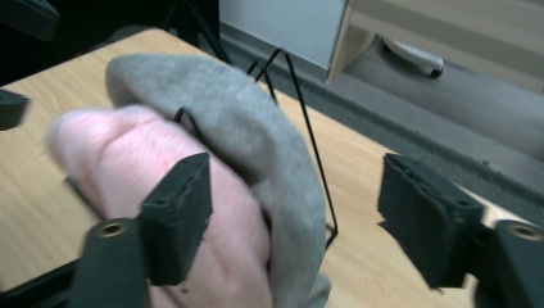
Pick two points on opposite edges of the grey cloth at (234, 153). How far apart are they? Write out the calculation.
Physical size ~ 15.5 cm
Edge pixels: (155, 53), (320, 262)
Size in pixels = sqrt((320 - 155)**2 + (262 - 53)**2) = 266 px
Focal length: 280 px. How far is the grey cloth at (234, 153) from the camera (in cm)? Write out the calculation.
Depth = focal length * physical size / size in pixels = 280 * 15.5 / 266 = 16.3 cm
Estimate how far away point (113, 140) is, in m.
0.108
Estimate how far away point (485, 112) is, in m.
1.422
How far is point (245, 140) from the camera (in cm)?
15.4
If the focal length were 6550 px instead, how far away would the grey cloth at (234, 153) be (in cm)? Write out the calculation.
Depth = focal length * physical size / size in pixels = 6550 * 15.5 / 266 = 381.7 cm
